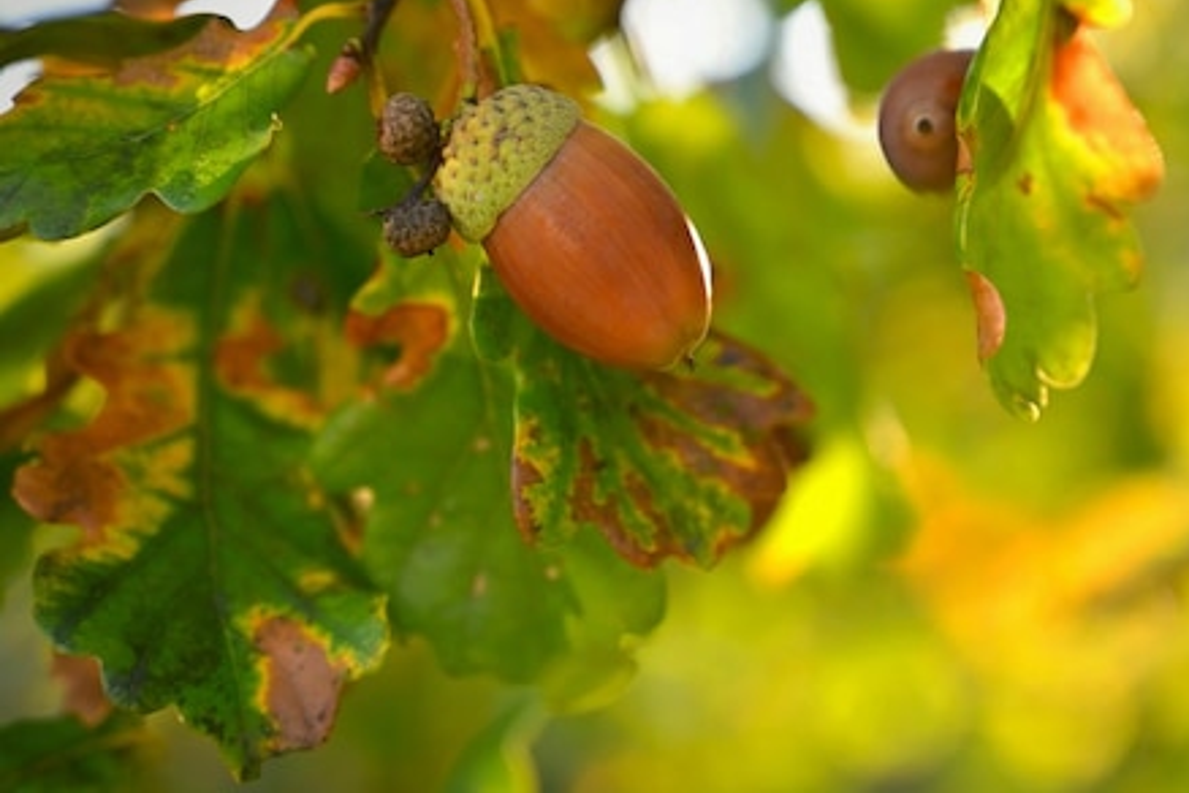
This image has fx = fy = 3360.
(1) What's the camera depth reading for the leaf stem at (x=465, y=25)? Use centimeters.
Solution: 30.8 centimetres.
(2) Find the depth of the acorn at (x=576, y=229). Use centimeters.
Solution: 30.4 centimetres.
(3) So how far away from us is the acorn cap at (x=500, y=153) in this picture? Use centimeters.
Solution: 30.2 centimetres.
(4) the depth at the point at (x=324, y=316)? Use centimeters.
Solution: 37.0 centimetres.
